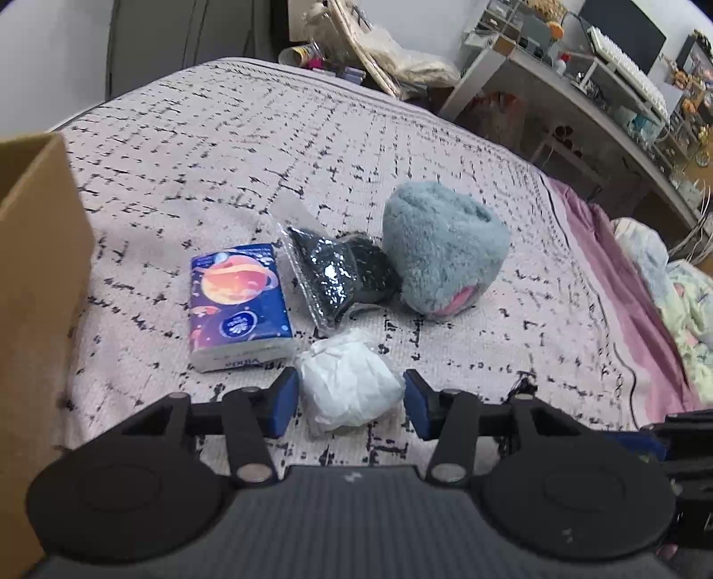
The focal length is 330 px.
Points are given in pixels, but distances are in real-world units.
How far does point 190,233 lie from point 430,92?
0.785 m

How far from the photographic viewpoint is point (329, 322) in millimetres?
170

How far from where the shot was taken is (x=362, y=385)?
0.141 metres

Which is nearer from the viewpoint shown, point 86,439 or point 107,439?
point 107,439

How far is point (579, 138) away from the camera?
791mm

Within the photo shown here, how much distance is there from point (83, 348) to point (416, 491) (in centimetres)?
17.9

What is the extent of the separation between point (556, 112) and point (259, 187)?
3.231 feet

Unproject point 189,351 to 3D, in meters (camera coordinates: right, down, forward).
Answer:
(-0.087, 0.029, 0.160)

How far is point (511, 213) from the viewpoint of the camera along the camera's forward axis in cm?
38.0

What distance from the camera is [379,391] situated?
0.140m

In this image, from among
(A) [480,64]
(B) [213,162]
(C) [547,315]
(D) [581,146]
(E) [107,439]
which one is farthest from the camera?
(D) [581,146]

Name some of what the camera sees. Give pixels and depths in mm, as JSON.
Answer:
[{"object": "white wad", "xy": [350, 385], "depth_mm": 141}, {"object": "bedspread", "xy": [223, 147], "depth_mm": 276}]

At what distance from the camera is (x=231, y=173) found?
0.819ft

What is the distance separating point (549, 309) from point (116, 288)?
314 millimetres

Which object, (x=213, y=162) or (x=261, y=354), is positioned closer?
(x=261, y=354)

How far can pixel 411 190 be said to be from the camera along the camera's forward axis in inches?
7.48

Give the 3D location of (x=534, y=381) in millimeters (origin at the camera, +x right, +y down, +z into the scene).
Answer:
(116, 54, 186)

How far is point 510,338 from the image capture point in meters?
0.199
